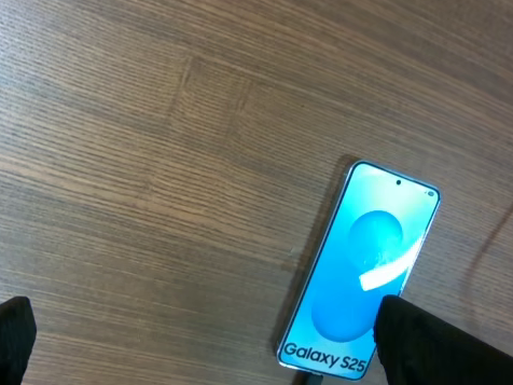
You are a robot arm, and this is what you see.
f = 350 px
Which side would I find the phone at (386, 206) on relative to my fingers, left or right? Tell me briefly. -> Confirmed: right.
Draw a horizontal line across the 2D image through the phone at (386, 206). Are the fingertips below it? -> Yes.
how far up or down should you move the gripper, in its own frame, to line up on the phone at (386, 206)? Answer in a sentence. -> It's 0.038 m down.
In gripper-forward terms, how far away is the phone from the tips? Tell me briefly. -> Approx. 0.133 m.
